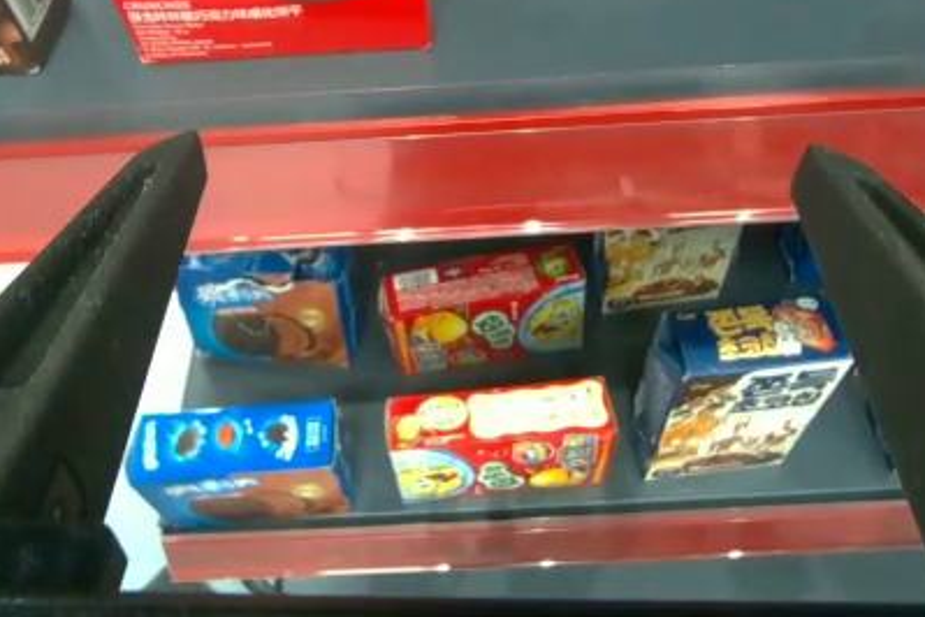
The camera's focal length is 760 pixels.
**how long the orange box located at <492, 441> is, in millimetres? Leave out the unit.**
145

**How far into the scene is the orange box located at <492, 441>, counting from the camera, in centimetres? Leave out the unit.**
48.2

